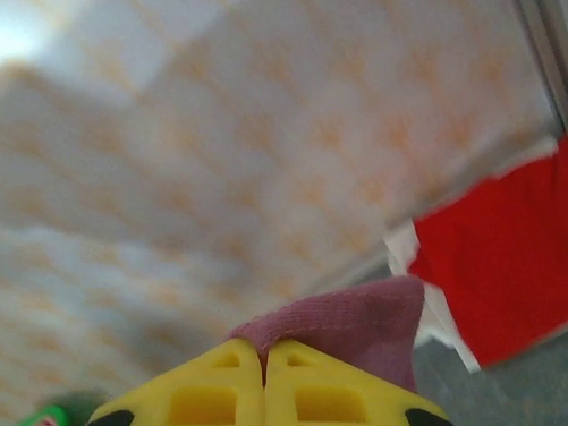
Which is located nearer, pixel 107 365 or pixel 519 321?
pixel 519 321

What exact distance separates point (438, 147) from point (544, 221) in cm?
16.3

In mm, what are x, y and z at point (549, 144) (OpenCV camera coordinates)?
(368, -96, 622)

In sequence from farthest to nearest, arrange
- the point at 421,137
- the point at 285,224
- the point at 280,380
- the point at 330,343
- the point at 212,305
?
the point at 212,305 > the point at 285,224 > the point at 421,137 > the point at 330,343 > the point at 280,380

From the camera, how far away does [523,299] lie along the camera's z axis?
50.8cm

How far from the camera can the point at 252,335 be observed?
3.54 inches

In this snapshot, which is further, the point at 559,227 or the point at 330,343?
the point at 559,227

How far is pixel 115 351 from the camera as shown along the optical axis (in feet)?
2.50

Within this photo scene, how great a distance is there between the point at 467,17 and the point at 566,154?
22.1 cm

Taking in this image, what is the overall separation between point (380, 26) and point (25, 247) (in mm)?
546

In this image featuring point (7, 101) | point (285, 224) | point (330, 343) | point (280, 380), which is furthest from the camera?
point (285, 224)

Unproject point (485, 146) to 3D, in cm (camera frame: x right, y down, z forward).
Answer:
(28.7, -9.5, 63.6)

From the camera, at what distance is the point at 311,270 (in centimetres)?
72.4

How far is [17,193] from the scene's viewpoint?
547mm

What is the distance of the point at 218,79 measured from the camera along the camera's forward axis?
509mm

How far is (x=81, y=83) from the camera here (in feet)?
1.58

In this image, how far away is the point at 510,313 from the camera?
507mm

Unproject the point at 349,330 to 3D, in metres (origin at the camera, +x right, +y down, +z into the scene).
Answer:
(0.015, 0.027, 0.106)

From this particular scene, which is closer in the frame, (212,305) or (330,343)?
(330,343)

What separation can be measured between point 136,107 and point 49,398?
0.61 m

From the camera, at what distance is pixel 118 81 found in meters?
0.49

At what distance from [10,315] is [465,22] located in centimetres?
75.8
